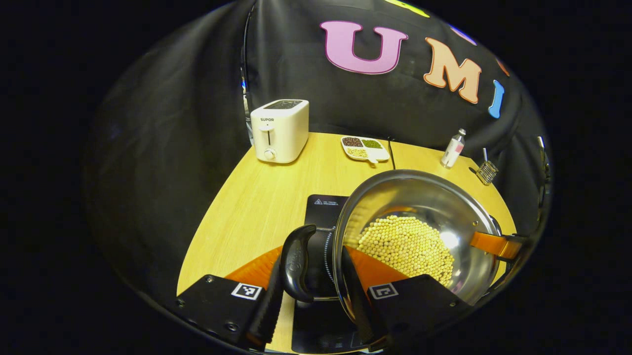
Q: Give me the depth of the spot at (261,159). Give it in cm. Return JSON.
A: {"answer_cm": 42.3}
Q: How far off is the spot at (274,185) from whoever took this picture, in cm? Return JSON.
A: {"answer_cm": 35.9}
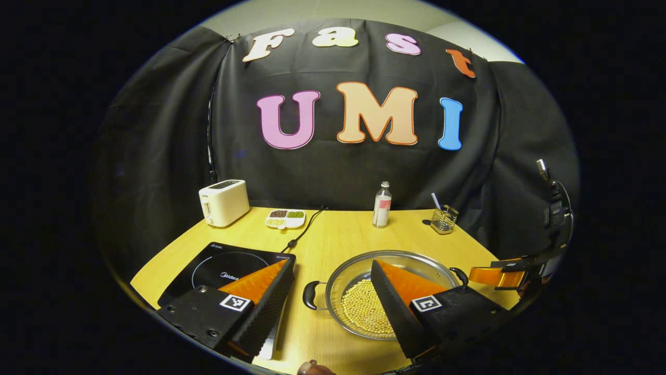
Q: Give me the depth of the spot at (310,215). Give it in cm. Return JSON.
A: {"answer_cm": 66.3}
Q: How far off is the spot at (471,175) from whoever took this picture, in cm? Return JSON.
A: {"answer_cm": 58.3}
